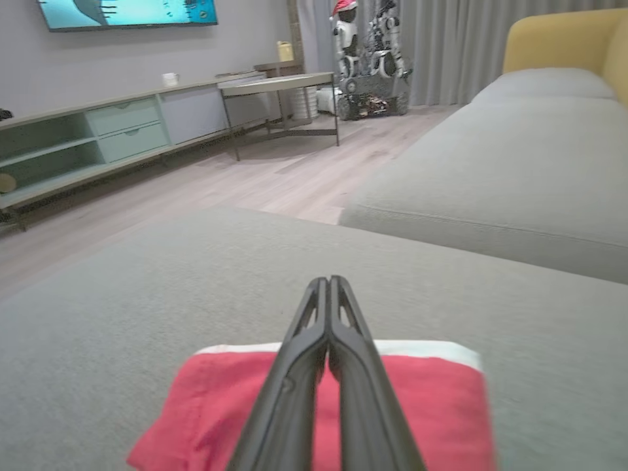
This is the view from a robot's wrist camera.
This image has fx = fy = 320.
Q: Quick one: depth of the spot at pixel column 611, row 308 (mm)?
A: roughly 238 millimetres
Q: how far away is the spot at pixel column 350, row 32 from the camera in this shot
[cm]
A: roughly 331.2 centimetres
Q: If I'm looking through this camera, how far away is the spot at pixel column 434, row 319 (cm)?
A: roughly 24.5 centimetres
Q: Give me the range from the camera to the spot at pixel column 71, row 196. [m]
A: roughly 2.103 metres
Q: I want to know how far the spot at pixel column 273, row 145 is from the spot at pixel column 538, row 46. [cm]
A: roughly 195.6 centimetres
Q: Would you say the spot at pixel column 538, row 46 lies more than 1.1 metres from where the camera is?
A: yes
